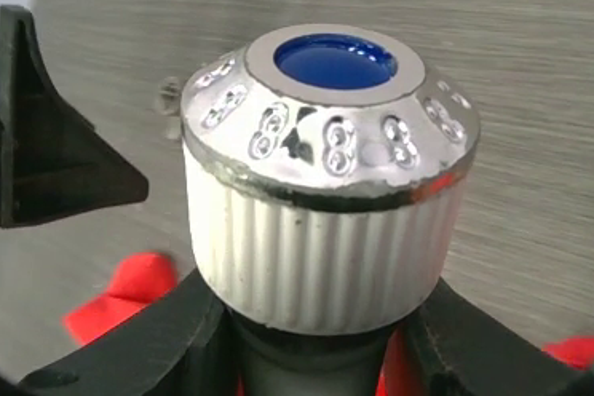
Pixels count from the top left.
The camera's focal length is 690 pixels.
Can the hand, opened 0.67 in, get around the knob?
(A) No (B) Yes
(A) No
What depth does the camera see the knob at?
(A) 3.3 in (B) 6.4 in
(A) 3.3 in
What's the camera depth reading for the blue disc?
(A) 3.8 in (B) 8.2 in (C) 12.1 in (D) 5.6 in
(A) 3.8 in
